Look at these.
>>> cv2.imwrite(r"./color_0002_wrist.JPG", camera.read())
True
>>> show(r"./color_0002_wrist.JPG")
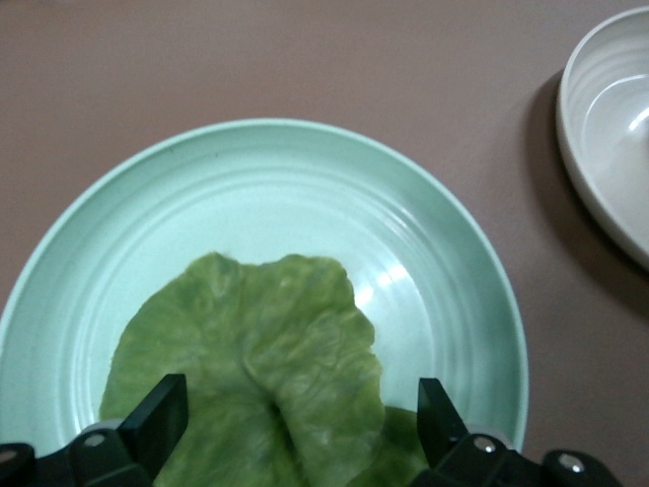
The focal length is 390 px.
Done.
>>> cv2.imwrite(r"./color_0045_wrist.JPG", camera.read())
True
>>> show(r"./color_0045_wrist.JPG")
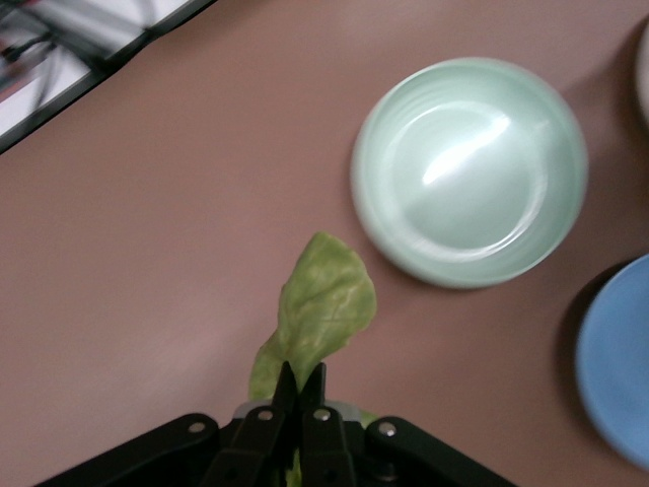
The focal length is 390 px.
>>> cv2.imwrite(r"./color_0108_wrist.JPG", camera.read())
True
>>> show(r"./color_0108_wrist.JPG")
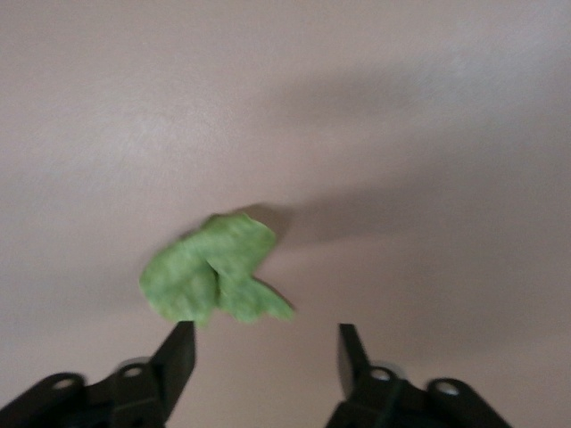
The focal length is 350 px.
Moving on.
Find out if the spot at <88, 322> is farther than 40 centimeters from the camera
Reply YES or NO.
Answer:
NO.
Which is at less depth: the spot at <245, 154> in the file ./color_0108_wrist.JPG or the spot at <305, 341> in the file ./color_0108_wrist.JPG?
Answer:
The spot at <245, 154> in the file ./color_0108_wrist.JPG.
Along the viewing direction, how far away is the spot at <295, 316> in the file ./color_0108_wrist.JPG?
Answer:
29.7 centimeters.
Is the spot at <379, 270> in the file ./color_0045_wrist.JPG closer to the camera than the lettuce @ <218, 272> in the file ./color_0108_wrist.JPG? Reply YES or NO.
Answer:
NO.
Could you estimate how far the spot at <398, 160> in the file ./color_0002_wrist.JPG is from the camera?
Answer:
18.5 centimeters.
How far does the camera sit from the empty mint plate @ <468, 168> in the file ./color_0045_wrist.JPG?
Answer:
35.4 centimeters.
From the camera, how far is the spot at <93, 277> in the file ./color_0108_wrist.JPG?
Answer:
27.9 centimeters.
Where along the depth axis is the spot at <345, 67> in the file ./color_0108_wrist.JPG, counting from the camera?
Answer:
24.8 centimeters.
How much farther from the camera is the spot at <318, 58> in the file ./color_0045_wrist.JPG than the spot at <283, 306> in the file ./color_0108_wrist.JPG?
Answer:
8.9 centimeters.
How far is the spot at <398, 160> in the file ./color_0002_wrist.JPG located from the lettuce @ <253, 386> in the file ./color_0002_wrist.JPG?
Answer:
11.8 centimeters.
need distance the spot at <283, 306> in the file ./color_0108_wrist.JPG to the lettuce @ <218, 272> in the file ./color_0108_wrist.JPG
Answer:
6.1 centimeters.
